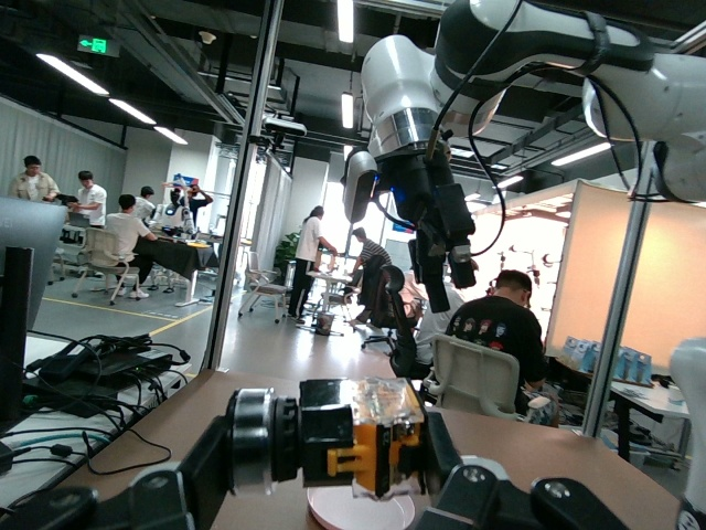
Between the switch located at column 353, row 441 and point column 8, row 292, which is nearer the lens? the switch located at column 353, row 441
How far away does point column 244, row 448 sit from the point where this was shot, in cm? about 13.4 cm
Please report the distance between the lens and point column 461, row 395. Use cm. about 200.0 cm
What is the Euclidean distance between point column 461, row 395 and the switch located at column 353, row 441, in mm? about 1998 mm
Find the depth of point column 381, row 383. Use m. about 0.161 m
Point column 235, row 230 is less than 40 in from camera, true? no
